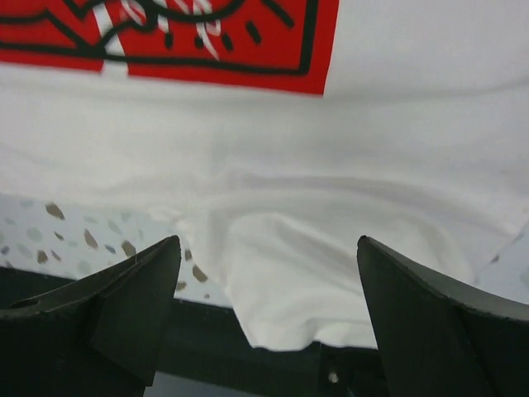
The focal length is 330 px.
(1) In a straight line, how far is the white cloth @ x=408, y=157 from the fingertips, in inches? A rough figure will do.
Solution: About 5 in
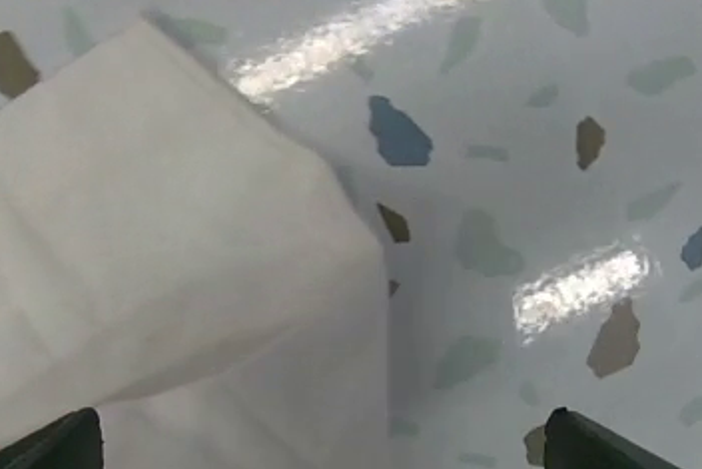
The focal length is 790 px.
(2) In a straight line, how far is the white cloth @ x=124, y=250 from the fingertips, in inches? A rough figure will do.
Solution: About 4 in
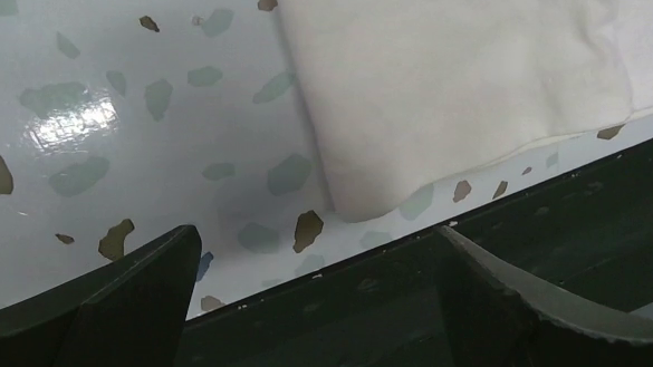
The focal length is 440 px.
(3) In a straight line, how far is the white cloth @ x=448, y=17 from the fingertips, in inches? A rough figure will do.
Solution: About 4 in
